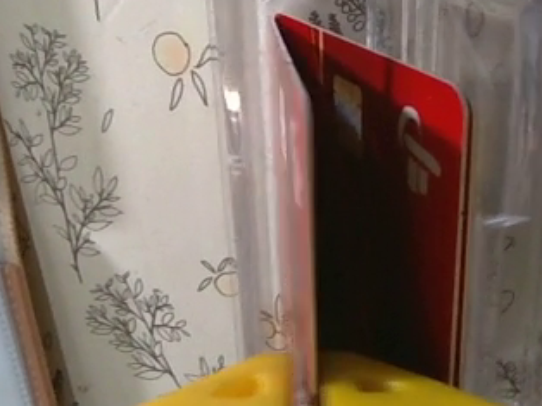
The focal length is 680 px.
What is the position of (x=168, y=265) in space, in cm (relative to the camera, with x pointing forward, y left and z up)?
(15.4, 2.3, -1.3)

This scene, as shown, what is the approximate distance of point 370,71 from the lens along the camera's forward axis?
3.36 inches

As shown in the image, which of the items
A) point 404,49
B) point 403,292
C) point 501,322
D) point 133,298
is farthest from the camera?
point 133,298

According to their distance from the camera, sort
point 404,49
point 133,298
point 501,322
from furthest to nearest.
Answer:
point 133,298 → point 501,322 → point 404,49

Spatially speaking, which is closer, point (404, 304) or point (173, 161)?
point (404, 304)

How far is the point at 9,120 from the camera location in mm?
148

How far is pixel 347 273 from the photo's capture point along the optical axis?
102 mm

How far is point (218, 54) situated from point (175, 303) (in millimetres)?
60

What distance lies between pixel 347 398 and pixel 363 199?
28mm

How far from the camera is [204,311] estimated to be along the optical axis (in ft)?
0.514

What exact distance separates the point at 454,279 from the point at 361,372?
17 mm

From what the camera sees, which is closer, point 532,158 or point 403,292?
point 403,292

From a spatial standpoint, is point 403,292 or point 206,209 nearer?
point 403,292

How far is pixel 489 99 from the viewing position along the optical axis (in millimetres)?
112

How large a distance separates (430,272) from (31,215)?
0.105m

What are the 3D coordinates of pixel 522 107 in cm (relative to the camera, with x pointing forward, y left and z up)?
(11.4, -4.4, 1.6)

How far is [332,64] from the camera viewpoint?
9.2 cm

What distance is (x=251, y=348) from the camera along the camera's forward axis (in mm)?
158

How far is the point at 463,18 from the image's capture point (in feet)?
0.357

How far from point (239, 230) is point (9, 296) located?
56mm

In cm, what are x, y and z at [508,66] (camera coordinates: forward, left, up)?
(10.9, -4.0, 2.3)

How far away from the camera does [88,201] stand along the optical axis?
0.497ft

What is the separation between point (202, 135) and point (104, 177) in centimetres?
2.6
